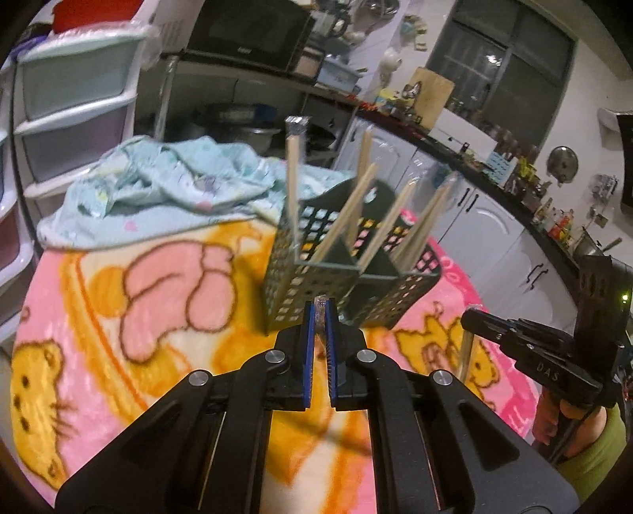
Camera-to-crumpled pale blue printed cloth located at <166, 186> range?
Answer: Approximately 30.8 cm.
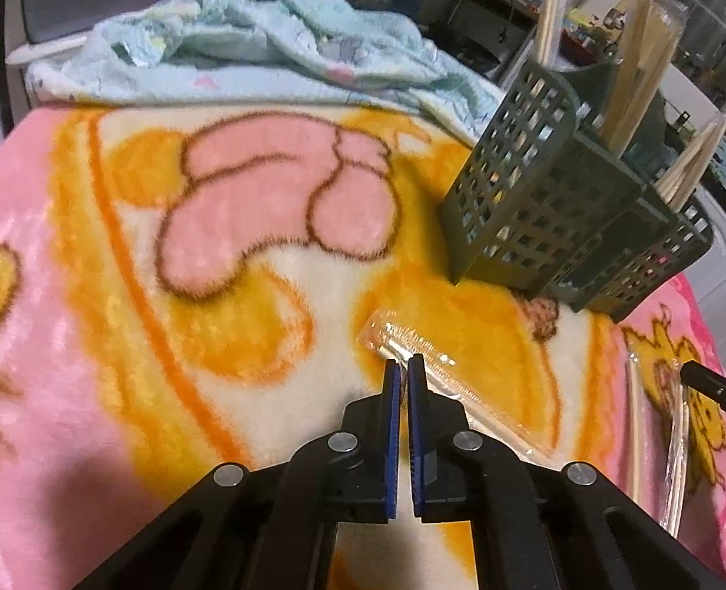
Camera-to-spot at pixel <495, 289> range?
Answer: Approximately 21.2 cm.
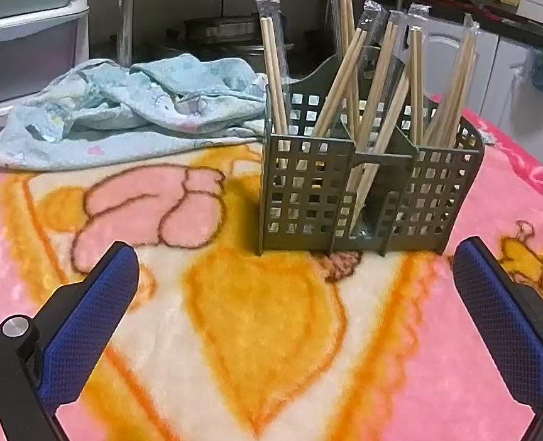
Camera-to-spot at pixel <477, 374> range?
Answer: Approximately 23.3 cm.
